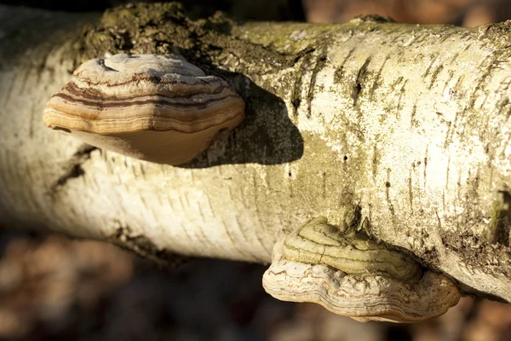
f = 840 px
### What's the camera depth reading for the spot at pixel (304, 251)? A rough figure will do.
Roughly 21 in.

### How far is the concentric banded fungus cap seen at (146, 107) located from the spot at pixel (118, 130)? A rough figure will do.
Just about 1 in.

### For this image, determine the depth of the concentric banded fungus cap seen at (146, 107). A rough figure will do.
21 in or so.

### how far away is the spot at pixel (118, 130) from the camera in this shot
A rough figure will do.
About 21 in from the camera.

